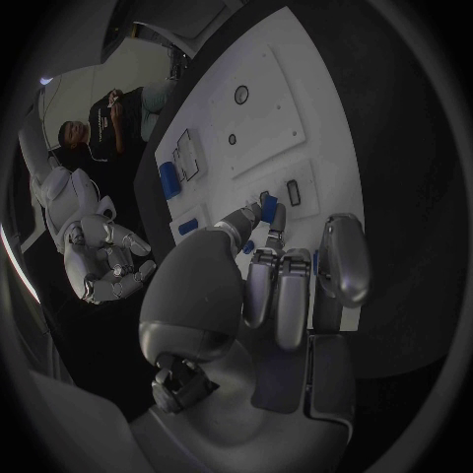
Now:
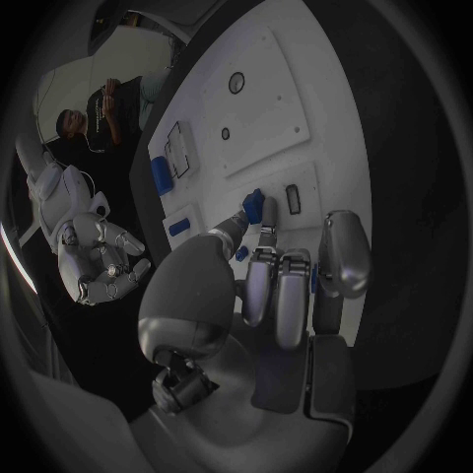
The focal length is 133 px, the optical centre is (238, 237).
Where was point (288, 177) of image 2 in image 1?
[288, 174]
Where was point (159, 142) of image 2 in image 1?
[167, 148]
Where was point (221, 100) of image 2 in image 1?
[227, 109]
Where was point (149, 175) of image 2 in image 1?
[155, 181]
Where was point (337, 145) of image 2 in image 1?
[329, 144]
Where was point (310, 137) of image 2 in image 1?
[306, 139]
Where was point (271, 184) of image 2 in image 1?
[274, 181]
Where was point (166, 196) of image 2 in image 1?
[173, 200]
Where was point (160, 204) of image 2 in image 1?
[167, 208]
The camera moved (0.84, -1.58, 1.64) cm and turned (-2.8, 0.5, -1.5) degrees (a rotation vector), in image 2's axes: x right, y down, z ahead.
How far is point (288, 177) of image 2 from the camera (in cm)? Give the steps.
In image 1: (288, 174)
Lens distortion: too large to triangulate
Depth ≈ 12.0 cm
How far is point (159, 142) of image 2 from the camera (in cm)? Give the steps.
In image 1: (167, 148)
Lens distortion: too large to triangulate
Depth ≈ 23.5 cm
